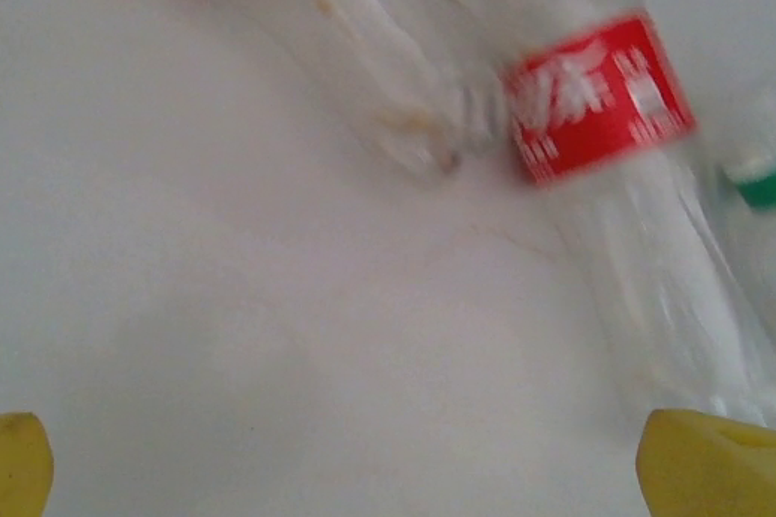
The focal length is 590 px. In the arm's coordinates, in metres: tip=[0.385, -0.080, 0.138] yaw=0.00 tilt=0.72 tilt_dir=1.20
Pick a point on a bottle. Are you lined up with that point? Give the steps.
Bottle: at (603, 120)
Going straight down, the gripper lands at: (238, 393)
Error right in the image ≈ 0.114 m
Error up in the image ≈ 0.090 m
Image right, in the arm's axes = (cos(yaw), sin(yaw)) = (cos(0.00), sin(0.00)) = (1.000, 0.000)
Image up, in the arm's axes = (-sin(yaw), cos(yaw)) = (0.000, 1.000)
Move = error right * image right + error up * image up = 0.114 * (1.000, 0.000) + 0.090 * (0.000, 1.000) = (0.114, 0.090) m
Target = tip + move = (0.385, -0.080) + (0.114, 0.090) = (0.499, 0.010) m
Length of the move = sqrt(0.114^2 + 0.090^2) = 0.145 m
Lined up (within 0.02 m)? 0.145 >= 0.02, so no
